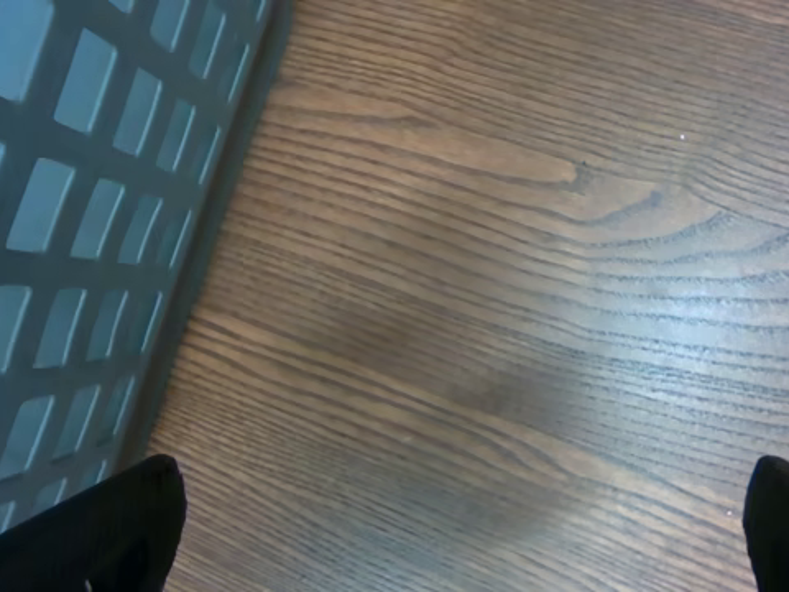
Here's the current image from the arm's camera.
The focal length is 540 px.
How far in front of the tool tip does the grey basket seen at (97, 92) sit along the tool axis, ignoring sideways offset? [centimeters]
8.9 cm.
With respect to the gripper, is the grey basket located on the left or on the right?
Left.
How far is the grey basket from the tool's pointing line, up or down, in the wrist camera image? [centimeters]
Up 5.8 cm.
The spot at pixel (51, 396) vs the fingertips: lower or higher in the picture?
Higher.
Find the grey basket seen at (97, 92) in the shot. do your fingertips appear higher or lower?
Lower.
